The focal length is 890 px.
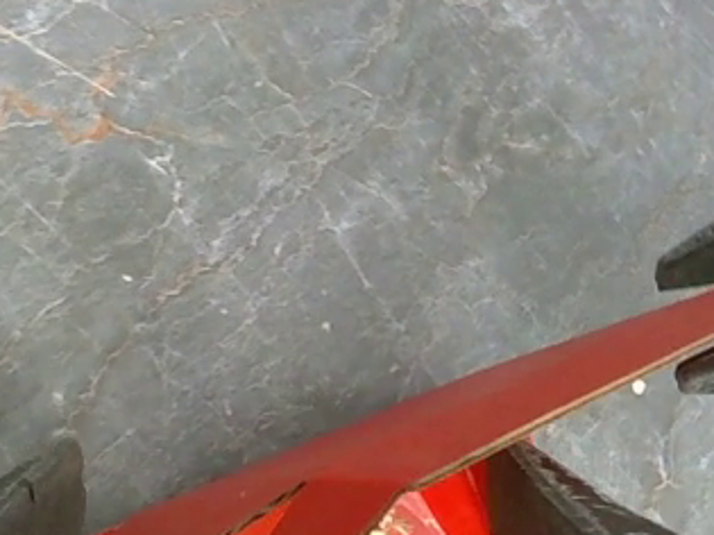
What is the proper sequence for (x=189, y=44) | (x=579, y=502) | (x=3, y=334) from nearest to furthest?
(x=579, y=502) < (x=3, y=334) < (x=189, y=44)

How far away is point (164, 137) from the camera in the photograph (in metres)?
0.263

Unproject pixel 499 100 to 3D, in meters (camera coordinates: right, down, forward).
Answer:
(0.055, -0.064, 0.356)

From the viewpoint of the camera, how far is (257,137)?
282 mm

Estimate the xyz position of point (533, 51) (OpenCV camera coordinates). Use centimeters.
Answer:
(7.2, -8.9, 38.2)

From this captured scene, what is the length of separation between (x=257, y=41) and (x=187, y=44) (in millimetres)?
26

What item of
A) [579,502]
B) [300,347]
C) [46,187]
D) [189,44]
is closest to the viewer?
[579,502]

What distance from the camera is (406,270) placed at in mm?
295

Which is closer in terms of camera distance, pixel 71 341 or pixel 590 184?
pixel 71 341

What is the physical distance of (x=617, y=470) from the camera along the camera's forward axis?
0.314m

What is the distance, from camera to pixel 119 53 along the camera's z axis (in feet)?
0.872

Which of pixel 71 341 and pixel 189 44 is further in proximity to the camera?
pixel 189 44

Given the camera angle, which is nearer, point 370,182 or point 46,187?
point 46,187

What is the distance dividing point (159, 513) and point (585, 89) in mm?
272

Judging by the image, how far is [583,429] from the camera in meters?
0.313

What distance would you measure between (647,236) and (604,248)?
0.097 ft

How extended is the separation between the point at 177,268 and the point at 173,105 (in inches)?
2.11

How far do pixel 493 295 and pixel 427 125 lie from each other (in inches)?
2.60

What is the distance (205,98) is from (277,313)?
72mm

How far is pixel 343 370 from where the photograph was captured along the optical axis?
0.871 ft

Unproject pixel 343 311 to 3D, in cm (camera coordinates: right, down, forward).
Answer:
(-0.4, 1.4, 27.4)

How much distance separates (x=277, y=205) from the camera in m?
0.276

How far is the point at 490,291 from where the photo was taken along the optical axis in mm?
313
